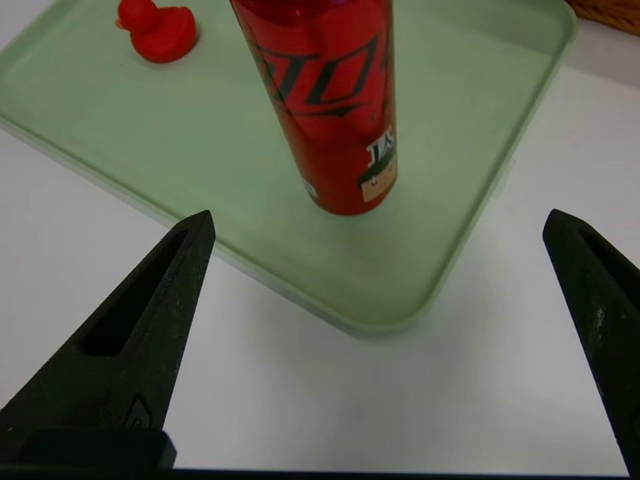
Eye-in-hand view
the can seen at column 330, row 100 to point column 171, row 436 straight line (cm): 18.4
the can seen at column 330, row 100 depth (cm): 16.3
point column 122, row 44/point column 294, row 196 closer to camera: point column 294, row 196
direct distance point column 158, row 156–point column 294, row 196 (cm): 10.2
front-most of point column 244, row 155, point column 171, row 436: point column 171, row 436
range to point column 484, row 209 (cm): 24.7
distance camera to point column 604, row 273 (cm): 8.9
estimated depth of point column 158, row 156 (cm): 29.7
